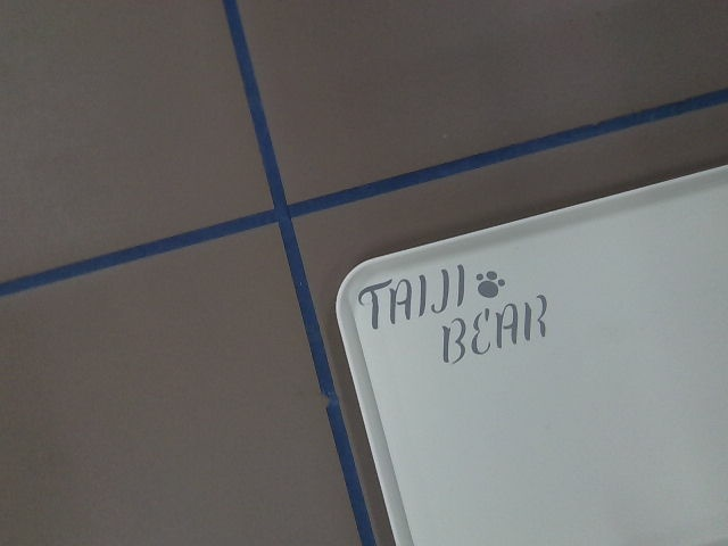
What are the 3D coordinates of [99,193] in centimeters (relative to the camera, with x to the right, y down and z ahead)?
(-19.4, -6.0, 38.6)

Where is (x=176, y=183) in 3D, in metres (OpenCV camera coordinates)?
(-0.137, -0.067, 0.386)

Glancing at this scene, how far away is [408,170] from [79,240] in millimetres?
246

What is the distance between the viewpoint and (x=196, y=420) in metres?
0.380

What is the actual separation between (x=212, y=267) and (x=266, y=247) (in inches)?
1.66

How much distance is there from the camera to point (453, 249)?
37.8 centimetres

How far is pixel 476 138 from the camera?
0.386 m

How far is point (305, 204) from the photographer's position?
385 mm

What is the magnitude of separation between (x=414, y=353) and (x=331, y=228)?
10.8 centimetres

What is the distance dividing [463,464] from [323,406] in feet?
0.351

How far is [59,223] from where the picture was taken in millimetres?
386

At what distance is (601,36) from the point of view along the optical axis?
1.271 ft

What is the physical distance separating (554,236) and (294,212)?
189 mm

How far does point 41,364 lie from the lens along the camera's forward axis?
38.2cm

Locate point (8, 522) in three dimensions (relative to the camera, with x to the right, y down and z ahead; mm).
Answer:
(-257, 178, 378)

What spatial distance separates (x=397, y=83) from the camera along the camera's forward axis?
38.8 centimetres

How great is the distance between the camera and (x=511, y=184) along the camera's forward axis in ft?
1.261

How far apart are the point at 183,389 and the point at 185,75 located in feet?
0.752
